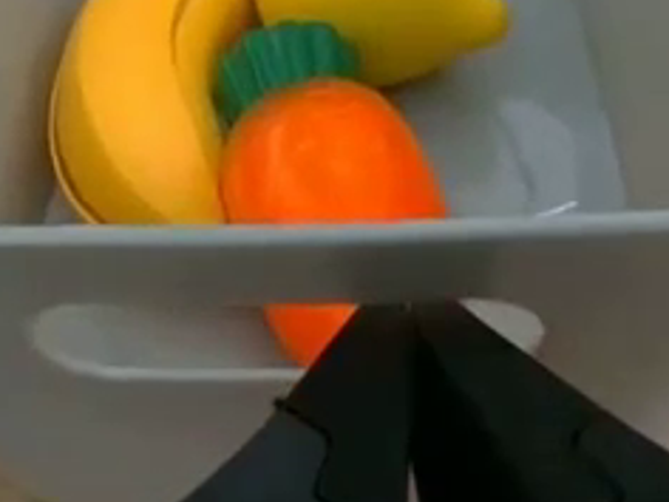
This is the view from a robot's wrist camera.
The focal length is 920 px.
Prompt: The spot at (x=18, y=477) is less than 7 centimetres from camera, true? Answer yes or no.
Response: no

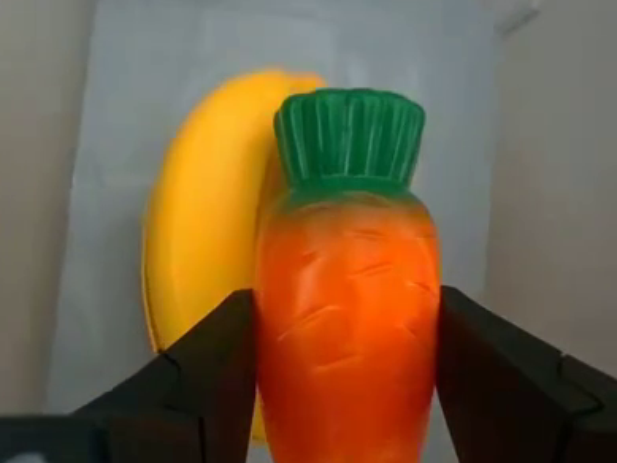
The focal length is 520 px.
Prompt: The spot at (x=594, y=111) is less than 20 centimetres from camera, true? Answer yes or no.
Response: yes

